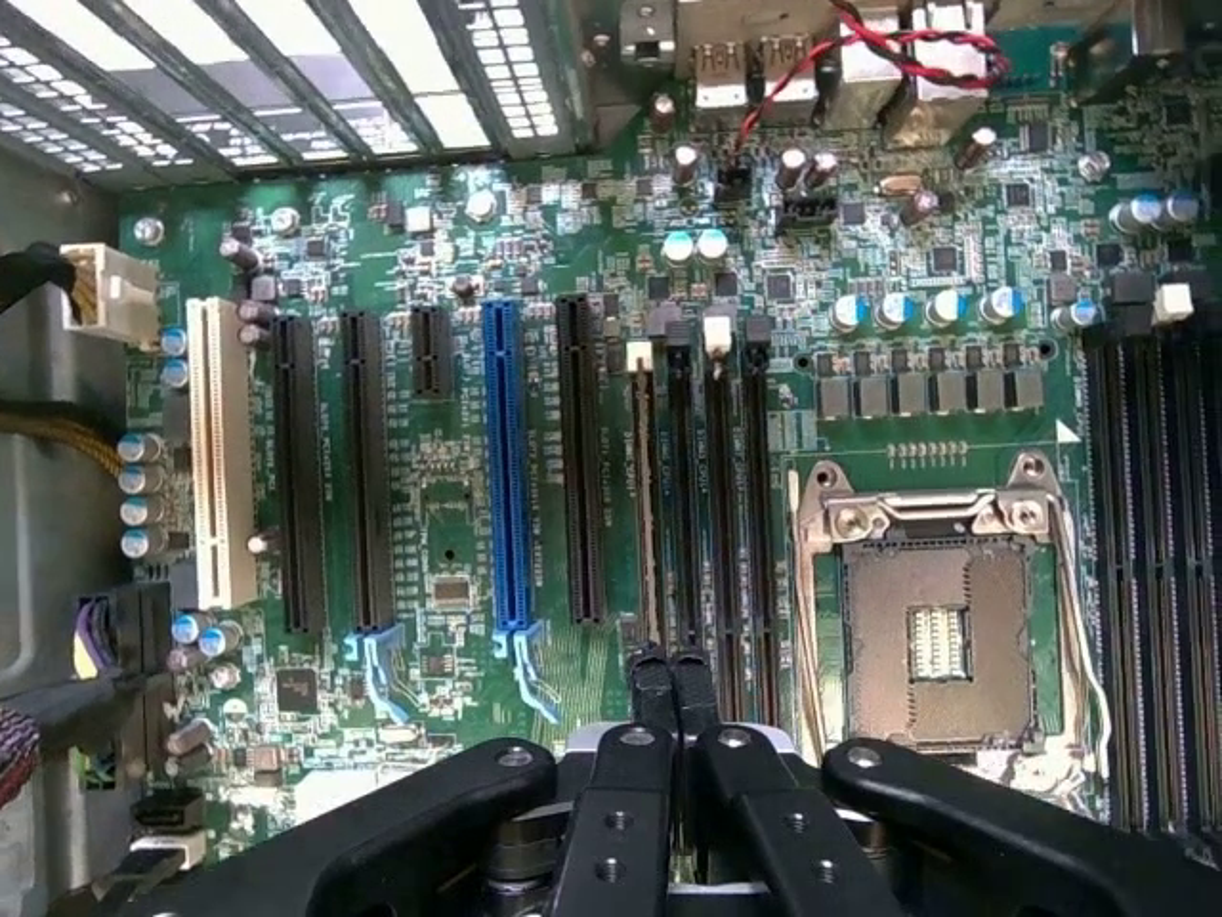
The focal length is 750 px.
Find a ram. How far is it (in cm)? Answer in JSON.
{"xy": [648, 497], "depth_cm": 20.7}
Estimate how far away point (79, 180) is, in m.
0.212
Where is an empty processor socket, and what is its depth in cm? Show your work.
Position in the image: (936, 633)
Endpoints: (851, 650), (1025, 643)
Span in the image = √((1025 − 851)² + (650 − 643)²) = 174 px
Actual span ≈ 4.7 cm
Distance = focal length × actual span ÷ span in the image = 750 × 4.7 ÷ 174 = 20.3 cm
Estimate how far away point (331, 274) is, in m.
0.218
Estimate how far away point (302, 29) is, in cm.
15.1
